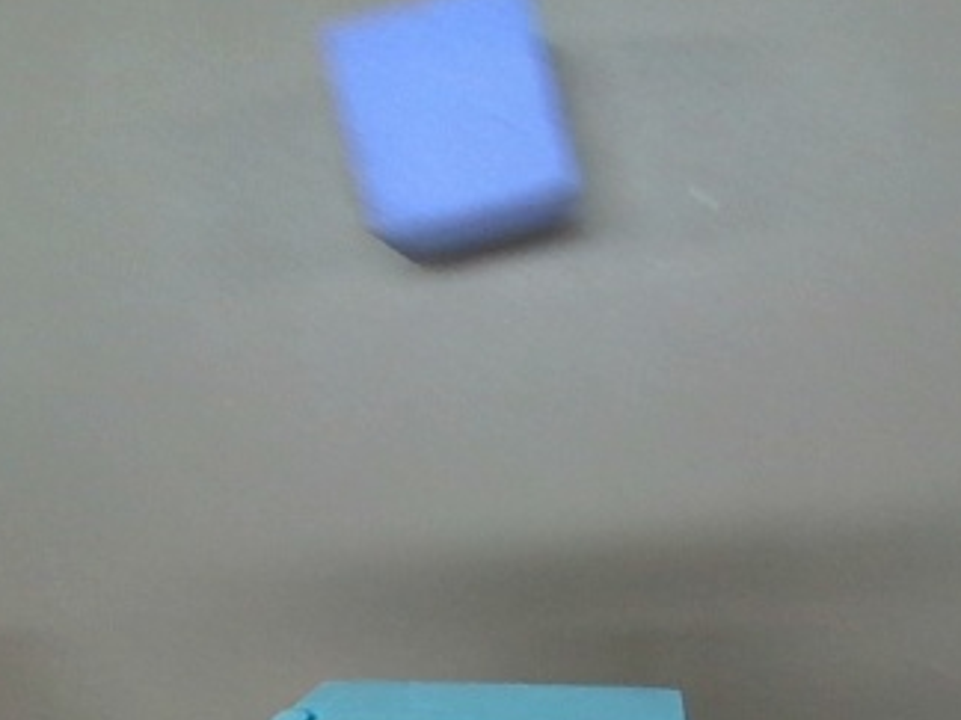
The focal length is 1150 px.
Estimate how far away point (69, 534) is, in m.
0.396
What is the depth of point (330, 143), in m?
0.376
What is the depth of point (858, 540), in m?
0.388
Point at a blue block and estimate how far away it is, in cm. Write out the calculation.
Location: (446, 90)
Opposite edges: (349, 148), (556, 95)
Apparent span = √((556 − 349)² + (148 − 95)²) = 214 px
Actual span ≈ 5.9 cm
Depth = focal length × actual span ÷ apparent span = 1150 × 5.9 ÷ 214 = 31.7 cm
